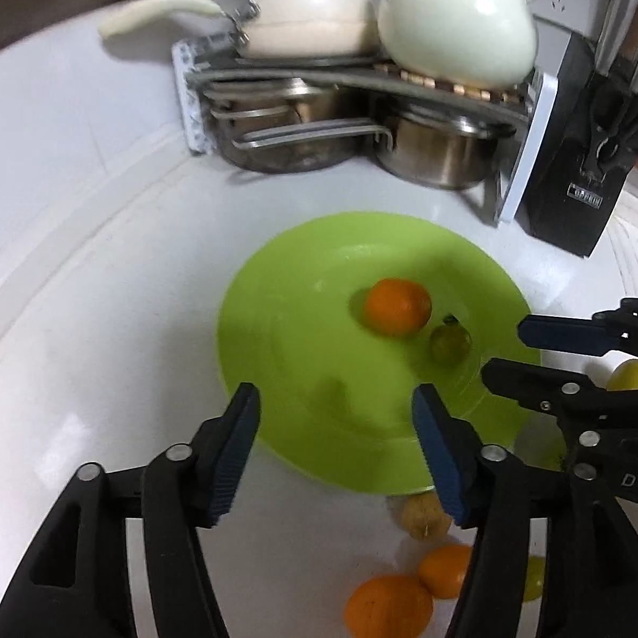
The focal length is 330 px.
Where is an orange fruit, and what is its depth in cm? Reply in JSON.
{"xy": [397, 308], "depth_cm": 20.1}
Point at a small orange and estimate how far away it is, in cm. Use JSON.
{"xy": [442, 571], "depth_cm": 11.1}
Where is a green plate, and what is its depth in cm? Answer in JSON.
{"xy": [335, 386], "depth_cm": 19.6}
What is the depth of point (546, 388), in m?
0.11
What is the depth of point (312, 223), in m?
0.27
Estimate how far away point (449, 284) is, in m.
0.25
